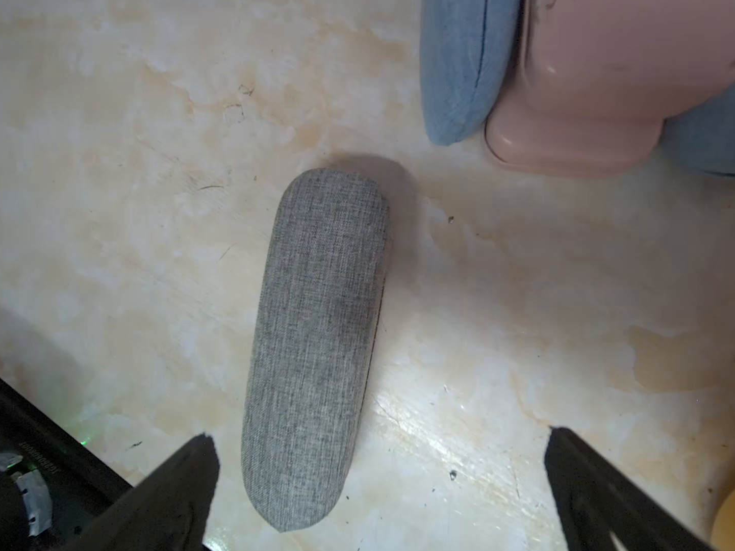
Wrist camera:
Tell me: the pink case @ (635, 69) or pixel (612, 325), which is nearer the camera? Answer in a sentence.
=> Between the pink case @ (635, 69) and pixel (612, 325), the one closer to the camera is the pink case @ (635, 69).
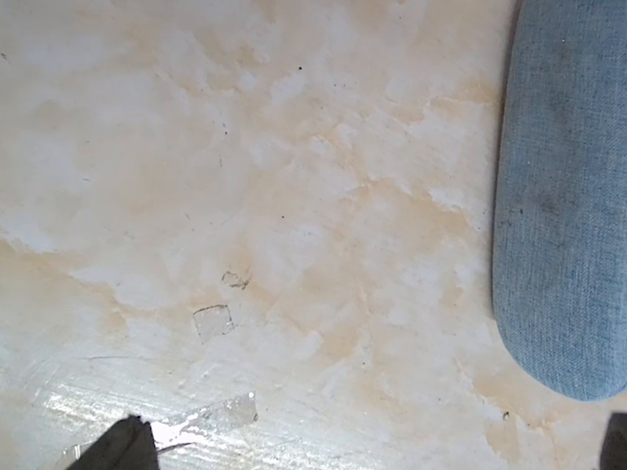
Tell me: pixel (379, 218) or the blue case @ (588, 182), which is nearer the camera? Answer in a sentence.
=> Between pixel (379, 218) and the blue case @ (588, 182), the one closer to the camera is the blue case @ (588, 182).
